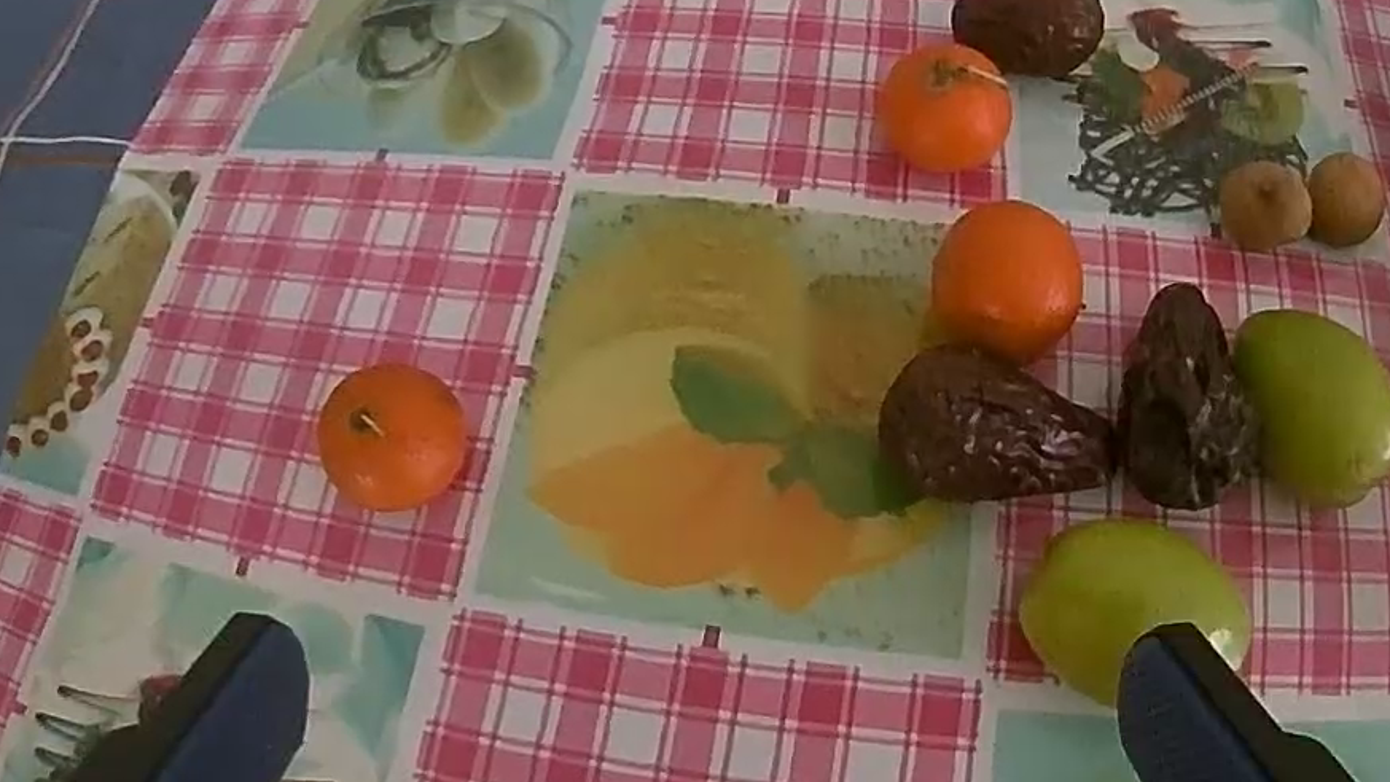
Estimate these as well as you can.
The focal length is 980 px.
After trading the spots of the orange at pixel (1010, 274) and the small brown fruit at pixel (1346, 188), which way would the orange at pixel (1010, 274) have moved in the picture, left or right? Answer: right
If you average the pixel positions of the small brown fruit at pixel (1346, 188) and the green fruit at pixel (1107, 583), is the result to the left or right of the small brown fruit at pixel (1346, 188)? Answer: left
